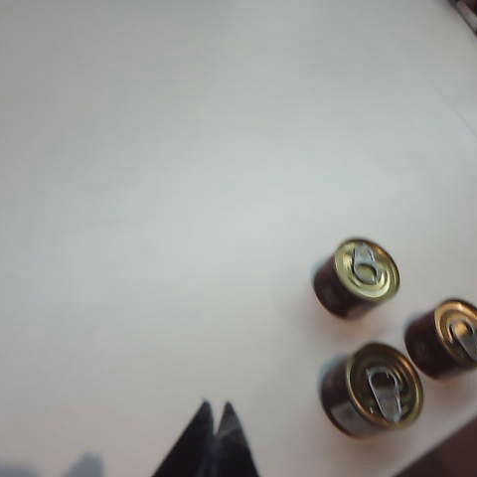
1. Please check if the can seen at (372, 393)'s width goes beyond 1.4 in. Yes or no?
Yes.
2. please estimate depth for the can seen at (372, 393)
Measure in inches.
10.9 in.
